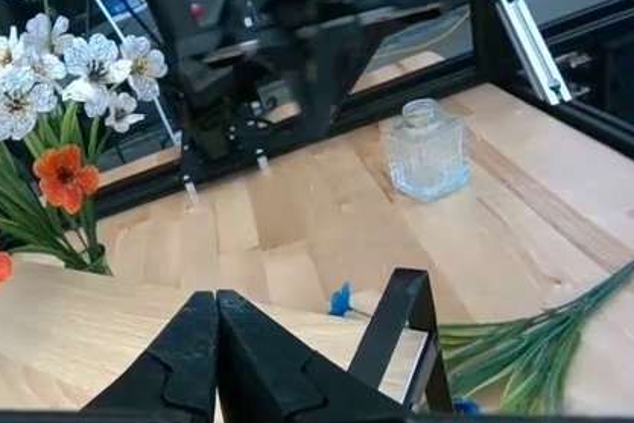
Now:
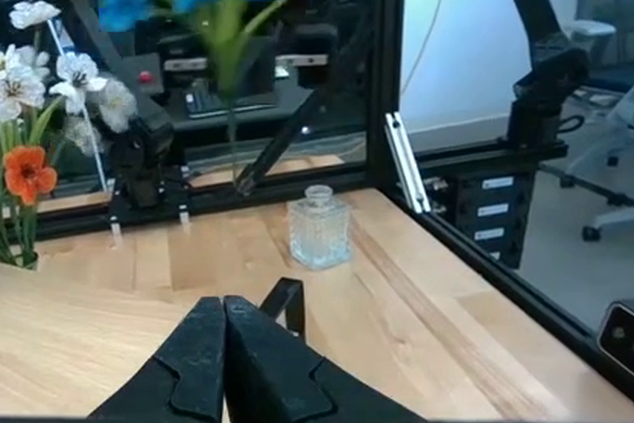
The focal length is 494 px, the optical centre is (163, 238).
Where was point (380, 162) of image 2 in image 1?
[493, 49]
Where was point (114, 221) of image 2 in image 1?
[187, 180]
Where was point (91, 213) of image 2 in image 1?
[163, 175]
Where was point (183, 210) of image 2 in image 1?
[260, 155]
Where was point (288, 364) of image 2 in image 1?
on the gripper
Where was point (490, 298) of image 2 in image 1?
out of view
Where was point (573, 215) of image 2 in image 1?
out of view
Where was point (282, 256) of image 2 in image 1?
[382, 190]
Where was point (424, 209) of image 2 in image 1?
[563, 98]
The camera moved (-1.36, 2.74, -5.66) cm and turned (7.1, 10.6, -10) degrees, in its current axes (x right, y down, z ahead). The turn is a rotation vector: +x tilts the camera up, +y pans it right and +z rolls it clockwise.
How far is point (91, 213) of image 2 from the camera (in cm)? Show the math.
In image 1: (163, 175)
Lens distortion: small
Without the rotation = (163, 175) rotated by (-7.1, -10.6, 10) degrees = (77, 229)
Disparity in y = 229 − 213 = 16 px
Pixels from centre = 229 − 238 = -9 px
Depth = (focal length × move down − pixels from centre × move ahead) / disparity = (494 × 2.74 − (-9) × (-5.66)) / 16 = (1353.56 − 50.94) / 16 = 1302.62 / 16 = 81.4 cm
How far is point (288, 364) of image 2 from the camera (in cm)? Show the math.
In image 1: it moves with the camera, so can't triangulate
Depth by eye ≈ 7.2 cm
